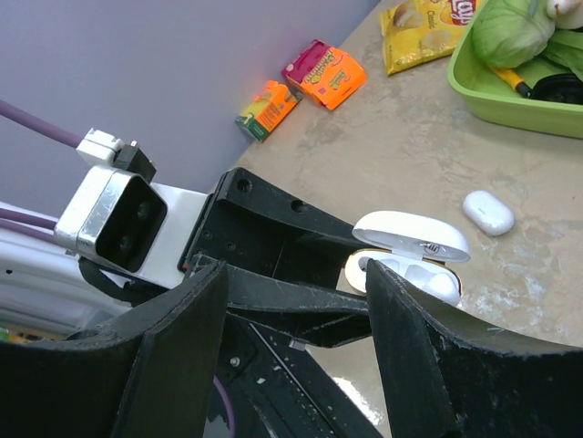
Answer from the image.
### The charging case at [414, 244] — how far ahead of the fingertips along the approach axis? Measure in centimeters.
1.6 centimetres in the pointing direction.

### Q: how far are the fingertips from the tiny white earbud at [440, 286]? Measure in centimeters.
I'd put it at 6.5 centimetres.

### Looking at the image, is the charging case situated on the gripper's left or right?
I'd say right.

